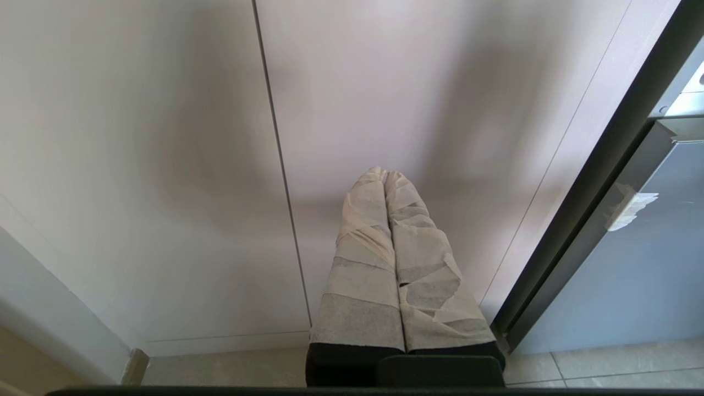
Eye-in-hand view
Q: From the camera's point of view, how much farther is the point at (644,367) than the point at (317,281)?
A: Approx. 0.200 m
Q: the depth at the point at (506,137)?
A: Approx. 0.582 m
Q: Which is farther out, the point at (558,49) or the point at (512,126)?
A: The point at (512,126)
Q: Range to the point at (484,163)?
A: Approx. 0.619 m
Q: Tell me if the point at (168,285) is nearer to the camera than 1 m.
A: Yep
